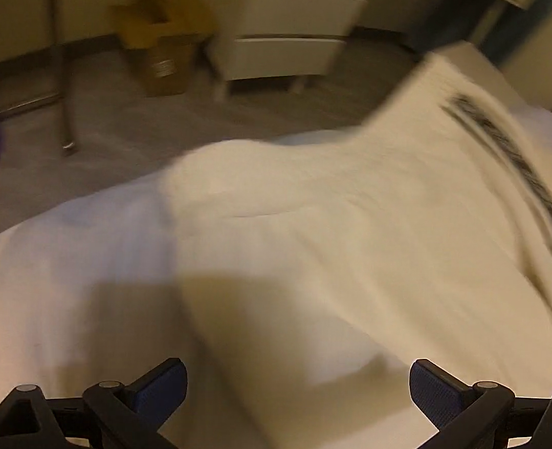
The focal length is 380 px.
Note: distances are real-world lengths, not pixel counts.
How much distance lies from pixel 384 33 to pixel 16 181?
1.77m

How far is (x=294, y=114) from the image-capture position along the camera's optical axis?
4.155 feet

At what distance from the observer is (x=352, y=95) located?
1429 mm

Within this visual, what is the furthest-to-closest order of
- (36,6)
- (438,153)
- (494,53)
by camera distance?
(494,53) → (36,6) → (438,153)

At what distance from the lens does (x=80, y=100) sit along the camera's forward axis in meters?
1.04

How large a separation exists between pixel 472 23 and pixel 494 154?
5.342 feet

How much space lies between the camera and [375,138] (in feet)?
1.02

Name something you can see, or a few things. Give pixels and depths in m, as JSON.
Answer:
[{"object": "cardboard box", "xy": [157, 43], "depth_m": 0.953}]

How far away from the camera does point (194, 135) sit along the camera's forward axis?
43.33 inches

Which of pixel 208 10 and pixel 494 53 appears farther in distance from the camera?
pixel 494 53

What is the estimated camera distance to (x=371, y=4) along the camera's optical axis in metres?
1.55

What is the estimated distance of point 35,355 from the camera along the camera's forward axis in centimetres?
19.4

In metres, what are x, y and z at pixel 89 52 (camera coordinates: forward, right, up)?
(1.138, -0.656, 0.621)

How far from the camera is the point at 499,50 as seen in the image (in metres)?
1.46

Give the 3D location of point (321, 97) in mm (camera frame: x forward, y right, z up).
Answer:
(1357, 159, 473)

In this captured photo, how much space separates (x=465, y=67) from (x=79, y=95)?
3.905ft

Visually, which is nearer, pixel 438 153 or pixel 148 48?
pixel 438 153

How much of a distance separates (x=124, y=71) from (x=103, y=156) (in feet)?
1.18
